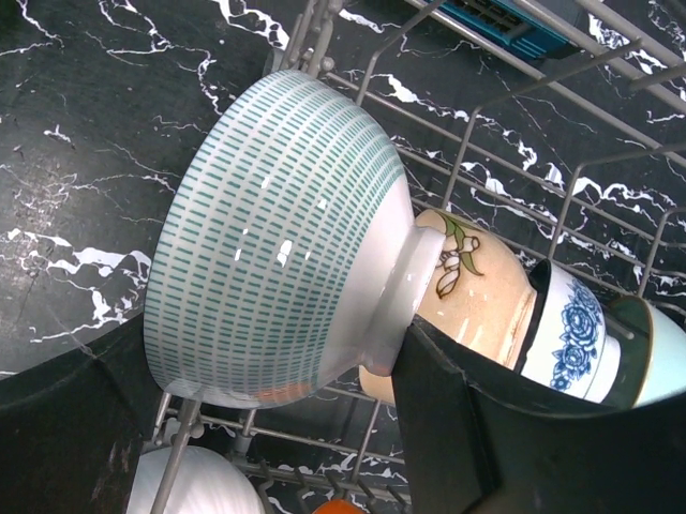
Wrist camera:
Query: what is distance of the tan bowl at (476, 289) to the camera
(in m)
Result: I'd estimate 0.225 m.
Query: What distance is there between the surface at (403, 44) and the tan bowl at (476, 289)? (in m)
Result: 0.224 m
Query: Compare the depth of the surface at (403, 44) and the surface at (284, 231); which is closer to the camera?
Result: The surface at (284, 231) is closest.
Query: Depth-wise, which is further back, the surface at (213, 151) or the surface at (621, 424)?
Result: It would be the surface at (213, 151).
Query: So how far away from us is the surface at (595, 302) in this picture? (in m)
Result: 0.296 m, roughly.
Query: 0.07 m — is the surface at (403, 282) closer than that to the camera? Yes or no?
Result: No.
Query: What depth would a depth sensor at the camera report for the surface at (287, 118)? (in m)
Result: Estimated at 0.111 m.
